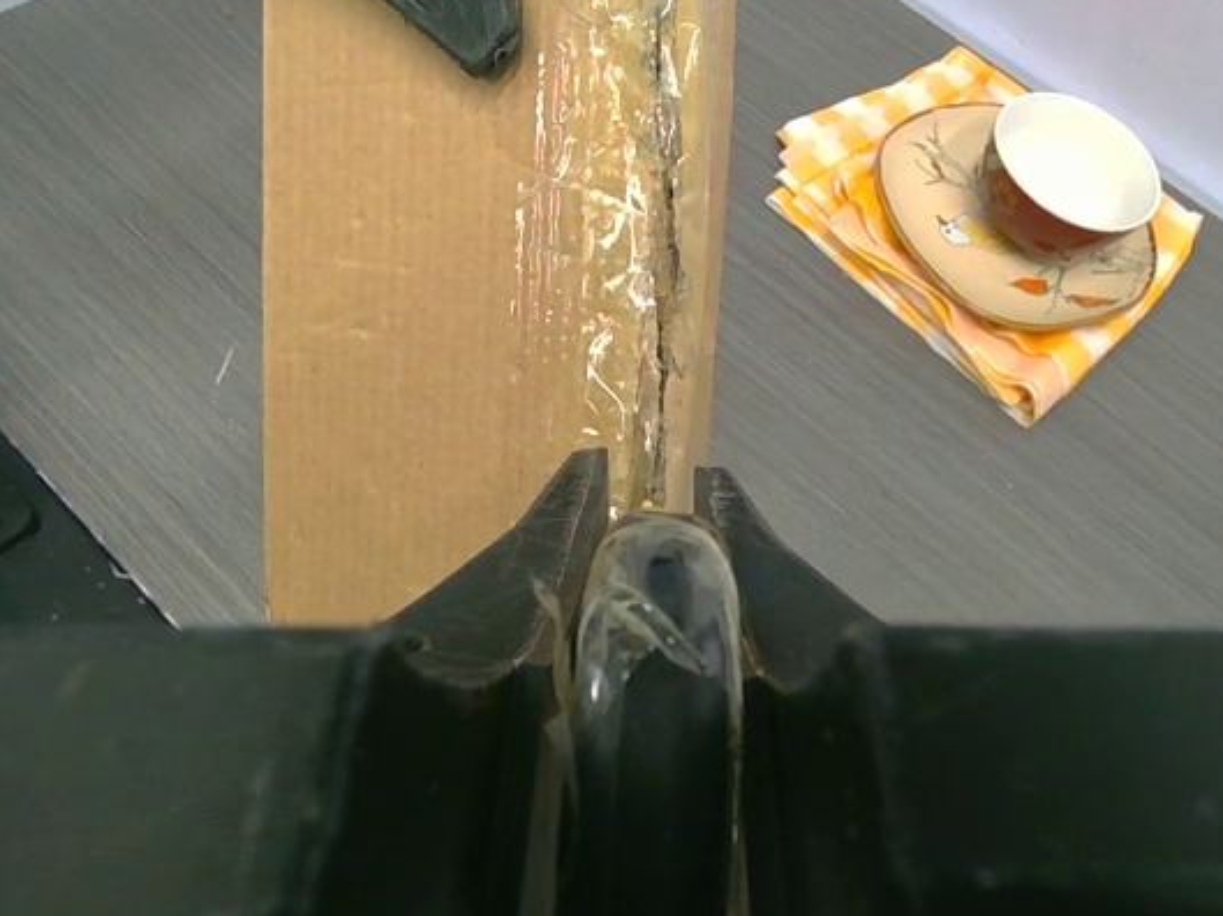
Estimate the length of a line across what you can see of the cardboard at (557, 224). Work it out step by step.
True size ≈ 10.1 cm
Opposite edges: (264, 224), (722, 224)
Size in the image = 722 − 264 = 458 px
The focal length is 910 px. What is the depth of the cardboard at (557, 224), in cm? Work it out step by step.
Depth = focal length × true size ÷ size in the image = 910 × 10.1 ÷ 458 = 20.1 cm
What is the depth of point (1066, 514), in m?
0.534
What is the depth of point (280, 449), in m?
0.202
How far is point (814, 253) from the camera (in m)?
0.603
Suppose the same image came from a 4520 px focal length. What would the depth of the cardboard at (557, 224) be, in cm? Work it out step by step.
Depth = focal length × true size ÷ size in the image = 4520 × 10.1 ÷ 458 = 99.7 cm
